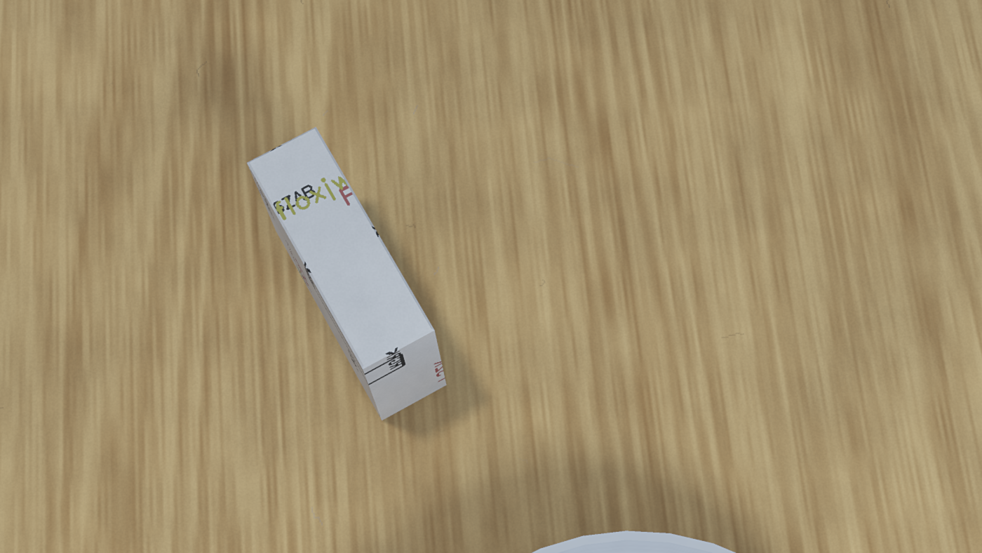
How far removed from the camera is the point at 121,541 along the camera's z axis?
606 mm

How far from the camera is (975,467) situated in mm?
604

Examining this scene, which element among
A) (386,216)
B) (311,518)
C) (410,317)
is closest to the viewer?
(410,317)

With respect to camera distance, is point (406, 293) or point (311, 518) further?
point (311, 518)

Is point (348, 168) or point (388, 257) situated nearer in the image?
point (388, 257)

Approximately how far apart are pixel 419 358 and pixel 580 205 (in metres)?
0.106

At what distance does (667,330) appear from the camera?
0.626 meters

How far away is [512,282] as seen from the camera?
25.00 inches

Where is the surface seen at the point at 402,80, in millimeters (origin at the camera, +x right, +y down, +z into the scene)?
(-36, -79, 667)

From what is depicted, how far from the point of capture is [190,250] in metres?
0.644

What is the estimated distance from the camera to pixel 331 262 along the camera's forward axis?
0.569 metres

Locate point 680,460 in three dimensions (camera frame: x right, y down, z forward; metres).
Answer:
(0.069, 0.067, 0.609)

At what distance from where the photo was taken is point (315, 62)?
0.671m

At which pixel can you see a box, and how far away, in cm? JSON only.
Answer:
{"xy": [349, 273], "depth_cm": 56.7}

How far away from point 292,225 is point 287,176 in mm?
19

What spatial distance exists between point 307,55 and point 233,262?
0.305 feet

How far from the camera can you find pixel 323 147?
1.916 feet

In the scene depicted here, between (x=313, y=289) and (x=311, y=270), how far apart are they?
0.091ft
